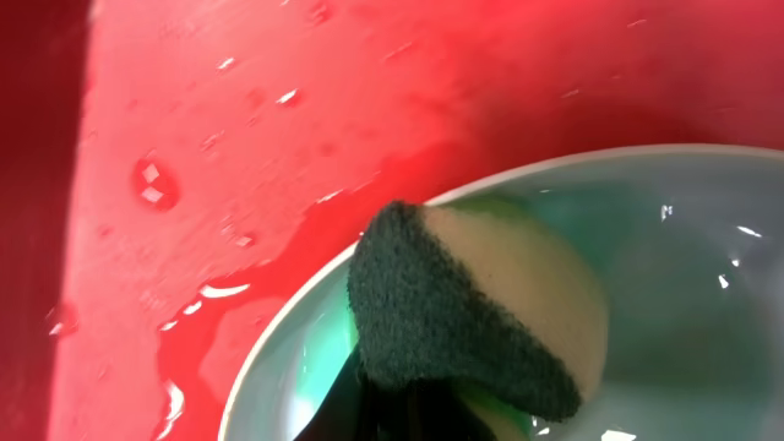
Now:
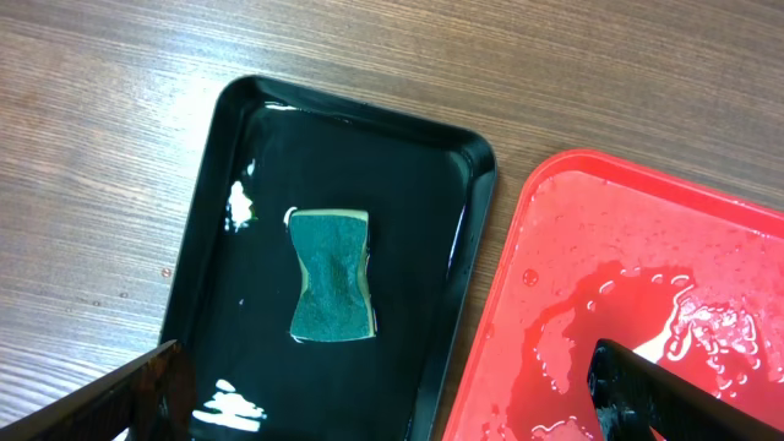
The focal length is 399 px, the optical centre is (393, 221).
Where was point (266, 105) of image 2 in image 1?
out of view
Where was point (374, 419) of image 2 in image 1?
out of view
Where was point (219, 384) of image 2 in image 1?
out of view
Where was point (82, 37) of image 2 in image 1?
out of view
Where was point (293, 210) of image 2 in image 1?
out of view
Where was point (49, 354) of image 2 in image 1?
out of view
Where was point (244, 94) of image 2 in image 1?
out of view
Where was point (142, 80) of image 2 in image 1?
out of view
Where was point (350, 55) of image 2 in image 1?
out of view
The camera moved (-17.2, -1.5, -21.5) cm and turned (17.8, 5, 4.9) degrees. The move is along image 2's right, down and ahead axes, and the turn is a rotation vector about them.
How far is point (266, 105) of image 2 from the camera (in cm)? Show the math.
In image 1: out of view, so can't triangulate
Depth ≈ 29.1 cm
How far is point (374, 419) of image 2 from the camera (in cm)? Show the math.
In image 1: out of view, so can't triangulate
Depth ≈ 30.0 cm
